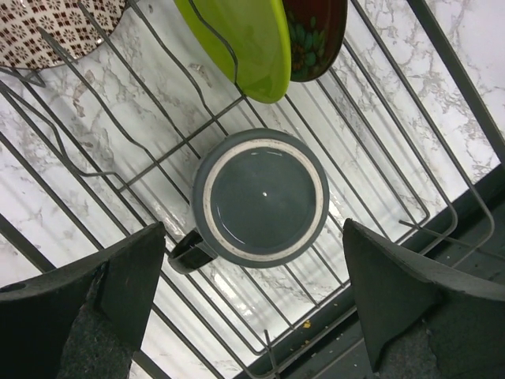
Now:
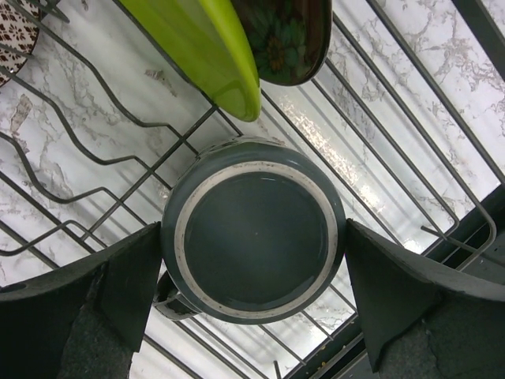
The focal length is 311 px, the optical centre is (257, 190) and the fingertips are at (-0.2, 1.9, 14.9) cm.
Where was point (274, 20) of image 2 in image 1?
[300, 32]
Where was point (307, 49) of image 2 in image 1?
[324, 52]
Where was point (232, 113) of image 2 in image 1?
[258, 99]
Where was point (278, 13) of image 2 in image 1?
[304, 26]
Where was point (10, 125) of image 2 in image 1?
[73, 93]
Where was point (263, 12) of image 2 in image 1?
[292, 25]
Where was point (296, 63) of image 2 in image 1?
[314, 63]
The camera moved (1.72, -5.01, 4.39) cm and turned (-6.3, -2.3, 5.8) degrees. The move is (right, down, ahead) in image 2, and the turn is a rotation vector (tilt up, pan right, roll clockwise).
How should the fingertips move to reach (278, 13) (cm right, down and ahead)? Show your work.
Match in image 1: (304, 26)
Lens distortion: small
Without the rotation = (304, 26) rotated by (6.3, 2.3, -5.8) degrees = (301, -27)
Parallax in y = -27 - 13 = -40 px
Pixels from centre = -27 - 190 = -217 px
Depth = (focal length · move down - pixels from centre · move ahead) / parallax = (311 · (-5.01) - (-217) · 4.39) / (-40) = (-1558.11 - (-952.63)) / (-40) = -605.48 / (-40) = 15.1 cm
Right of the camera ≈ 1.0 cm
Down from the camera ≈ -8.7 cm
Offset = (right, down, depth) - fingertips = (1.0, -8.7, 15.1) - (-0.2, 1.9, 14.9) = (1.2, -10.6, 0.2) cm
Between the fingers? no
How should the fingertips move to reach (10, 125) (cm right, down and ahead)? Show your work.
Match in image 1: (73, 93)
Lens distortion: small
Without the rotation = (73, 93) rotated by (6.3, 2.3, -5.8) degrees = (72, 76)
Parallax in x = 72 - 10 = 62 px
Pixels from centre = 72 - 257 = -185 px
Depth = (focal length · move right - pixels from centre · move ahead) / parallax = (311 · 1.72 - (-185) · 4.39) / 62 = (534.92 - (-812.15)) / 62 = 1347.07 / 62 = 21.7 cm
Right of the camera ≈ -17.5 cm
Down from the camera ≈ -4.6 cm
Offset = (right, down, depth) - fingertips = (-17.5, -4.6, 21.7) - (-0.2, 1.9, 14.9) = (-17.3, -6.5, 6.8) cm
Between the fingers? no
